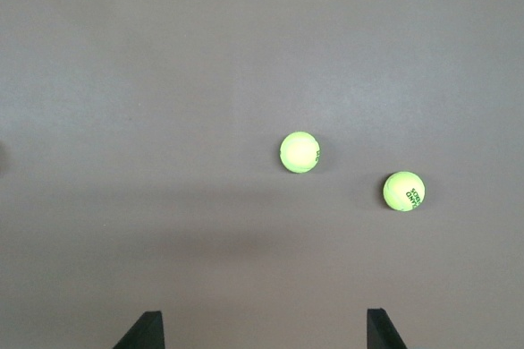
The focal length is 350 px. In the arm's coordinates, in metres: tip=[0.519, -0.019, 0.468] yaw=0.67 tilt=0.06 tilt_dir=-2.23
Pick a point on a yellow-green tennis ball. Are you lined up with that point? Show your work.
Yellow-green tennis ball: at (299, 148)
Where the gripper would land: (296, 188)
Error right in the image ~ 0.007 m
Error up in the image ~ 0.073 m
Image right, in the arm's axes = (cos(yaw), sin(yaw)) = (cos(0.67), sin(0.67)) = (0.784, 0.621)
Image up, in the arm's axes = (-sin(yaw), cos(yaw)) = (-0.621, 0.784)
Move = error right * image right + error up * image up = 0.007 * (0.784, 0.621) + 0.073 * (-0.621, 0.784) = (-0.040, 0.062) m
Target = tip + move = (0.519, -0.019) + (-0.040, 0.062) = (0.479, 0.043) m
Distance to move = sqrt((-0.040)**2 + 0.062**2) = 0.074 m
Lined up (within 0.02 m)? 0.074 >= 0.02, so no
